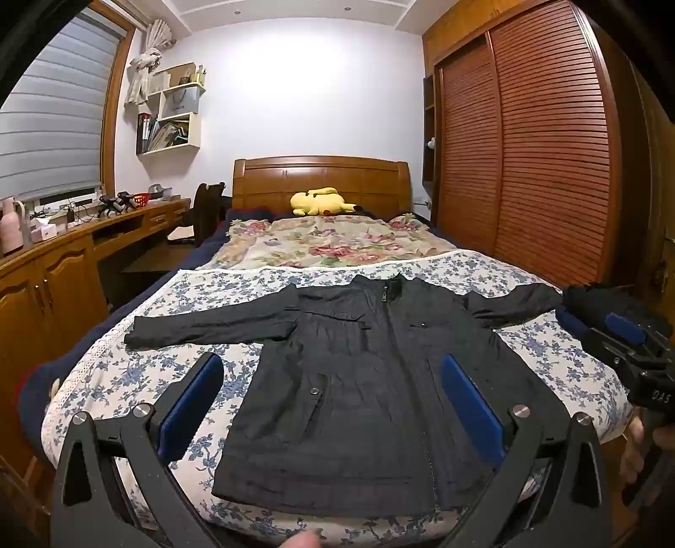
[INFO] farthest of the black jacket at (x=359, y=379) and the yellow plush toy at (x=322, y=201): the yellow plush toy
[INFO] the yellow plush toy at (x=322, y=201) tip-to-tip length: 385 millimeters
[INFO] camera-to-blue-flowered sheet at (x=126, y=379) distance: 353 millimeters
